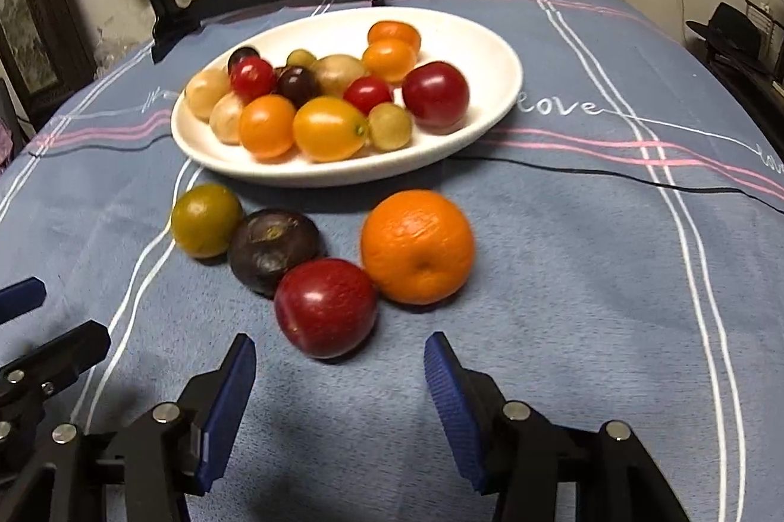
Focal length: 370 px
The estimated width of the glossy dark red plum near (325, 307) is 4 centimetres.
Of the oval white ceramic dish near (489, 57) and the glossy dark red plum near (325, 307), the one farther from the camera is the oval white ceramic dish.
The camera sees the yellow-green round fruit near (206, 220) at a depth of 17 centimetres.
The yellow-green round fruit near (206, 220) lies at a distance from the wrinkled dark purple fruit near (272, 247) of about 4 centimetres.
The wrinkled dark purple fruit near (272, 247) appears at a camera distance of 16 centimetres.
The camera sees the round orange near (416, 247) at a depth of 13 centimetres.
